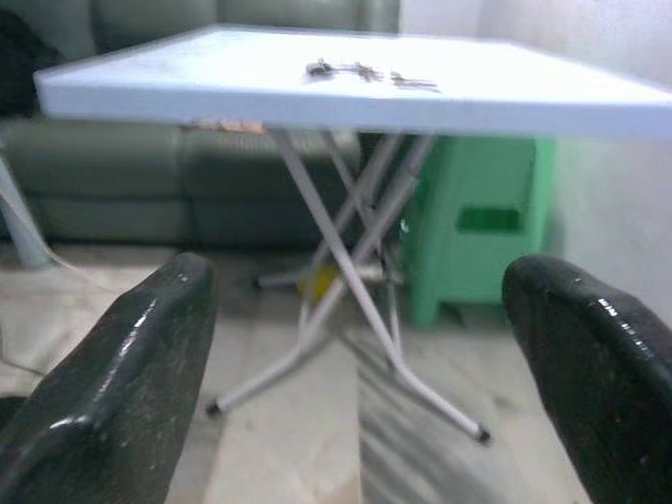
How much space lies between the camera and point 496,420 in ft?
3.237

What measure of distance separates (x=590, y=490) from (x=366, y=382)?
1.028 m

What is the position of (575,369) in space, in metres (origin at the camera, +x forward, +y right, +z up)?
(0.075, 0.040, -0.020)

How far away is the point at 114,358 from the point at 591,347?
0.071 metres

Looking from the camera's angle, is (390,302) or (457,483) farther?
(390,302)

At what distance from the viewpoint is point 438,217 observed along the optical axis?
43.40 inches

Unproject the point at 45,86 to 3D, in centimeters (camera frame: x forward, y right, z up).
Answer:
(52.6, -34.0, 19.4)

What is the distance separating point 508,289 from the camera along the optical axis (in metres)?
0.100

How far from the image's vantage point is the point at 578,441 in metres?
0.076

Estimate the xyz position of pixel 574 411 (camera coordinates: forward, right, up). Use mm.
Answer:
(77, 40, -27)

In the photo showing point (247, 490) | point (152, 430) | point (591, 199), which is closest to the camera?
point (152, 430)

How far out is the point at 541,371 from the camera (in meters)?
0.087

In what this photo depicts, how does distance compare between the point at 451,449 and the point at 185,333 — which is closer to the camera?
the point at 185,333

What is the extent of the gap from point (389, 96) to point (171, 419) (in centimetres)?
49.1

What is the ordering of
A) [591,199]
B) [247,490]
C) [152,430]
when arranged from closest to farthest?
1. [152,430]
2. [247,490]
3. [591,199]

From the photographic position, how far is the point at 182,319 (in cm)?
7.7

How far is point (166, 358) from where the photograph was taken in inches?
2.79

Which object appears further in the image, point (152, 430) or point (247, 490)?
point (247, 490)

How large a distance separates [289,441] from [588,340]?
94.6cm

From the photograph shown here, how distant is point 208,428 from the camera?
3.119 feet

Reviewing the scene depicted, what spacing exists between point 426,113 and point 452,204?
0.594m

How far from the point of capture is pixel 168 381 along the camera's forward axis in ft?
0.238

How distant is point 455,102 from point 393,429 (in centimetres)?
70.5
